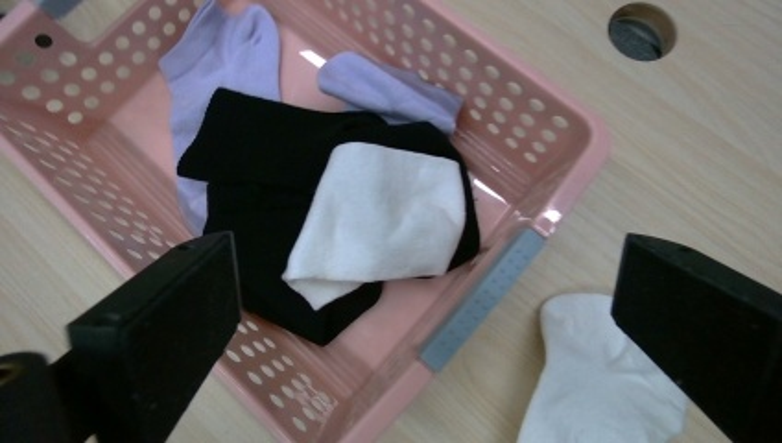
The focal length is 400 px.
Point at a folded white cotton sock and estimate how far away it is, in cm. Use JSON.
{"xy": [379, 222], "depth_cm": 22.8}
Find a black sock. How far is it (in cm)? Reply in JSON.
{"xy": [268, 157], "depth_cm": 25.8}
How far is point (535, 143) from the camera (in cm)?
23.8
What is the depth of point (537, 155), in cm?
24.5
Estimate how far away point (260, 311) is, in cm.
24.1
